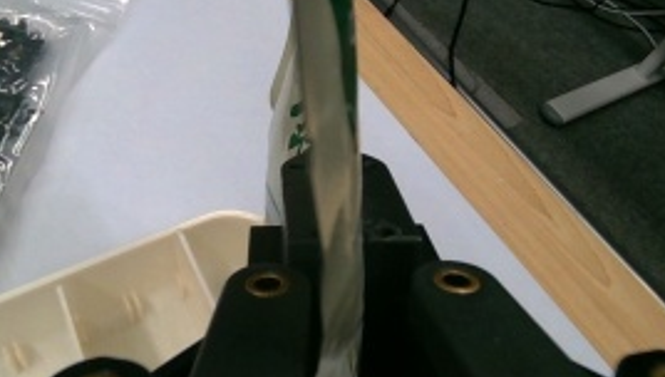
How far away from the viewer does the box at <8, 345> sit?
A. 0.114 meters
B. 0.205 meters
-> B
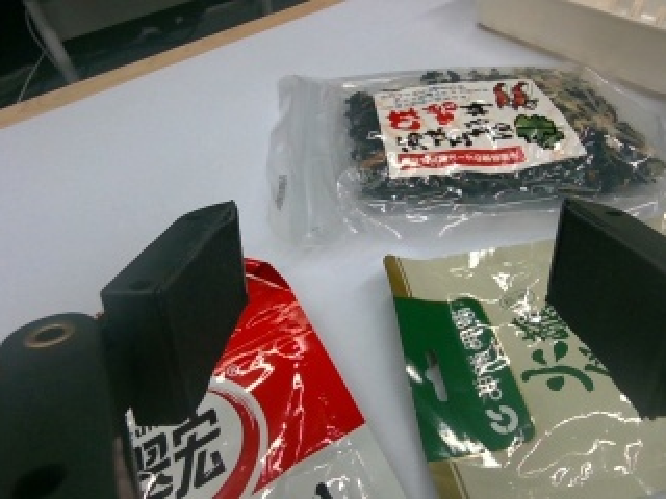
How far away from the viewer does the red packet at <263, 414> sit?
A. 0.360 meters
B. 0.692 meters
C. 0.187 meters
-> C
